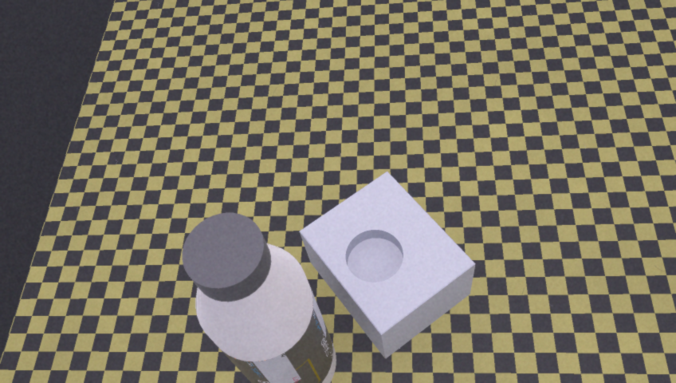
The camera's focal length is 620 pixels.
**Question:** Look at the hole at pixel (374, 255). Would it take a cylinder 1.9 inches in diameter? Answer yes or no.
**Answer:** no

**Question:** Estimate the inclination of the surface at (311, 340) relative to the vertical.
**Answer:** roughly 0°

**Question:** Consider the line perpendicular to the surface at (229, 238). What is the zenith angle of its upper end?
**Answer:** roughly 0°

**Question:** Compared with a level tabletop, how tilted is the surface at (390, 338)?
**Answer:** roughly 90°

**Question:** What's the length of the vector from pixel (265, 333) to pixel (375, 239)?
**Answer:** roughly 4.5 inches

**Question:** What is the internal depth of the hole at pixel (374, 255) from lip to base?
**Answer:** roughly 0.4 inches

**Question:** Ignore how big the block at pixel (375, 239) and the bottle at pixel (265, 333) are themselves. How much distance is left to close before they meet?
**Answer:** roughly 0.7 inches

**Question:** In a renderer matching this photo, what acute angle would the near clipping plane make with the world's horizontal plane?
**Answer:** roughly 32°

